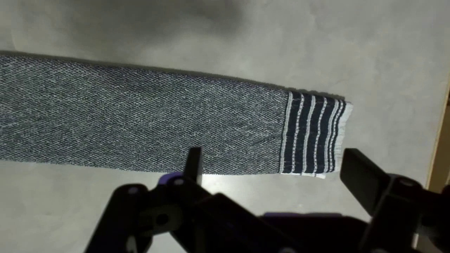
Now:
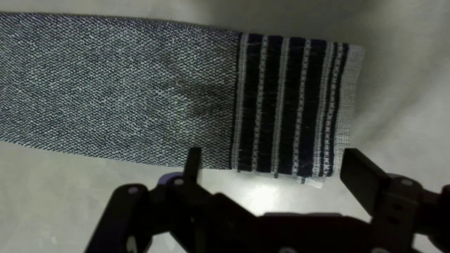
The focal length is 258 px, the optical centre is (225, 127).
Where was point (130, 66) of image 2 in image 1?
[215, 111]
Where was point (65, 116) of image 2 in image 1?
[161, 146]
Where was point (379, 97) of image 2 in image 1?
[354, 126]
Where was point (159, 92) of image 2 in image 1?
[237, 129]
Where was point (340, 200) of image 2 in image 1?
[332, 183]
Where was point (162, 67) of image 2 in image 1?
[239, 112]
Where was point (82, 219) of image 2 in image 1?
hidden
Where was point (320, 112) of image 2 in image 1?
[327, 137]
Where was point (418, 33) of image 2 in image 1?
[373, 92]
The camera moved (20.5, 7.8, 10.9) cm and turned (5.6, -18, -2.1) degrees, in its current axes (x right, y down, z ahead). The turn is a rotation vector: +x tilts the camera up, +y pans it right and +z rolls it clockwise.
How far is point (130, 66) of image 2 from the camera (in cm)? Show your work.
In image 1: (215, 111)
Lens distortion: small
With the camera's turn undone = (215, 111) rotated by (-5.6, 18, 2.1) degrees = (298, 137)
Parallax in x = 298 - 130 = 168 px
Pixels from centre = 298 - 225 = 73 px
Depth = (focal length * move right - pixels from centre * move ahead) / parallax = (258 * 20.5 - 73 * 10.9) / 168 = (5289 - 795.7) / 168 = 4493.3 / 168 = 26.7 cm
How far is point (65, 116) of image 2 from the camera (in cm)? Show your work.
In image 1: (161, 146)
Lens distortion: small
With the camera's turn undone = (161, 146) rotated by (-5.6, 18, 2.1) degrees = (242, 170)
Parallax in x = 242 - 65 = 177 px
Pixels from centre = 242 - 225 = 17 px
Depth = (focal length * move right - pixels from centre * move ahead) / parallax = (258 * 20.5 - 17 * 10.9) / 177 = (5289 - 185.3) / 177 = 5103.7 / 177 = 28.8 cm
